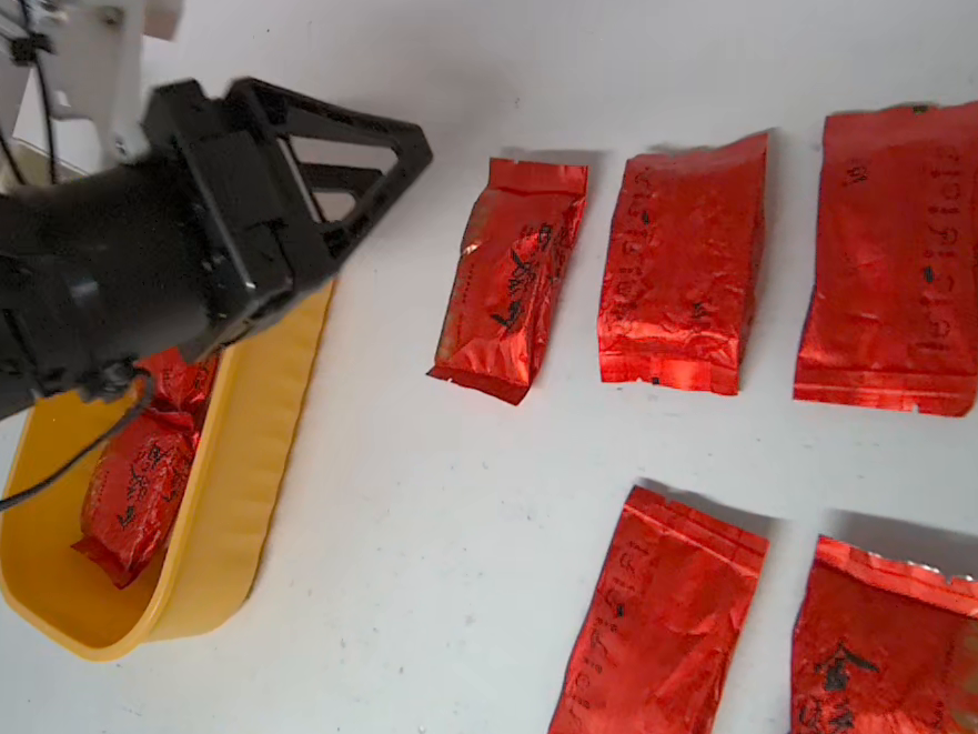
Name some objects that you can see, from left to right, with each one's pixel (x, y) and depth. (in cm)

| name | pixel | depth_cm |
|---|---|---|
| red foil packet | [138, 484] | 42.7 |
| red foil packet | [521, 233] | 33.8 |
| red foil packet | [678, 298] | 28.6 |

